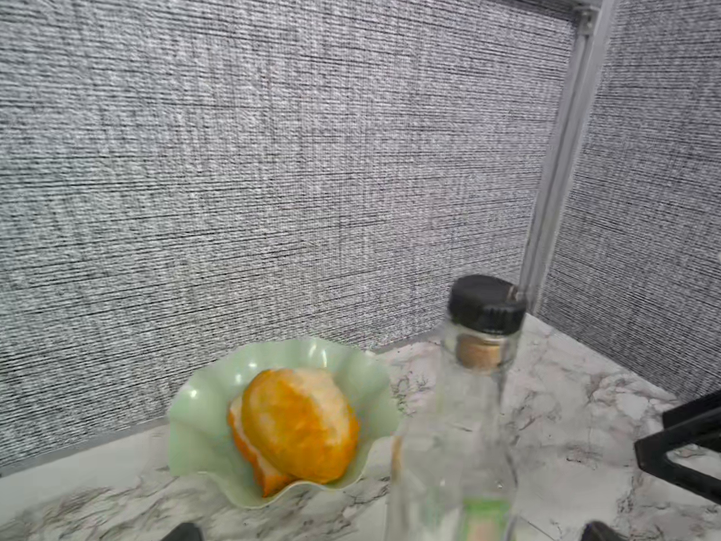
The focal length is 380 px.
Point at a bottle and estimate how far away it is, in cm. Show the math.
Position in the image: (452, 478)
Edges: (392, 462), (516, 475)
Size in the image = √((516 − 392)² + (475 − 462)²) = 125 px
Real size ≈ 5.3 cm
Depth = focal length × real size / size in the image = 380 × 5.3 / 125 = 16.1 cm
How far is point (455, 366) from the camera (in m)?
0.146
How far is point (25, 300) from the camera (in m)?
0.359
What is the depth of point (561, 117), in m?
0.619
